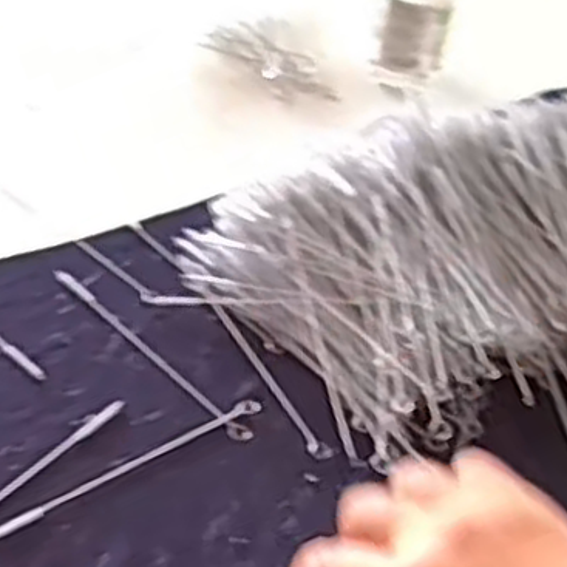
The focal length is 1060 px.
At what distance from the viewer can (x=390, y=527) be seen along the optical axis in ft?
1.298

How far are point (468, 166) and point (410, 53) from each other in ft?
0.480

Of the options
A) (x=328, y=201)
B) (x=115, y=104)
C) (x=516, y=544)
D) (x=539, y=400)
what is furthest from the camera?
(x=115, y=104)

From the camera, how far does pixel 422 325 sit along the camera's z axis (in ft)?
2.022

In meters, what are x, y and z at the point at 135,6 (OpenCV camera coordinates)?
(-0.125, -0.233, 0.883)

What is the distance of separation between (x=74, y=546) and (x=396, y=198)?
290 millimetres

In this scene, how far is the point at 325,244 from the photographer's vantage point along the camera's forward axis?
0.660 meters

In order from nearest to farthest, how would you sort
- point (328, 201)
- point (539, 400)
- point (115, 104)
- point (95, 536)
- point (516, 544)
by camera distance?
point (516, 544), point (95, 536), point (539, 400), point (328, 201), point (115, 104)

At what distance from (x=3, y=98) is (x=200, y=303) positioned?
25.5cm

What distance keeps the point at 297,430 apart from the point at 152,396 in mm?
85

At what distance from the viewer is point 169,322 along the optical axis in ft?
2.131

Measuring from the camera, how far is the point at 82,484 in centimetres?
57.1

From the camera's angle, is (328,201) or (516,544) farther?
(328,201)

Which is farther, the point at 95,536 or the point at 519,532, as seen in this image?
the point at 95,536

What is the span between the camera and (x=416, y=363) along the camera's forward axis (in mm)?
603

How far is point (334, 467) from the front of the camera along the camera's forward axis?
58.8 cm

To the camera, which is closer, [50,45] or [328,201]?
[328,201]

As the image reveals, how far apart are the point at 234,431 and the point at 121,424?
0.064m

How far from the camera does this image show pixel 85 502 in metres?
0.564

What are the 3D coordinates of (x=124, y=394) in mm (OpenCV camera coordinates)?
(-92, 65, 610)

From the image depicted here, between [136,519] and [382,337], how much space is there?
0.173 m

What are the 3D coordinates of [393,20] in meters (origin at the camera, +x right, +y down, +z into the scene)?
(0.079, -0.193, 0.792)

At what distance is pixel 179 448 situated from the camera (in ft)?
1.955
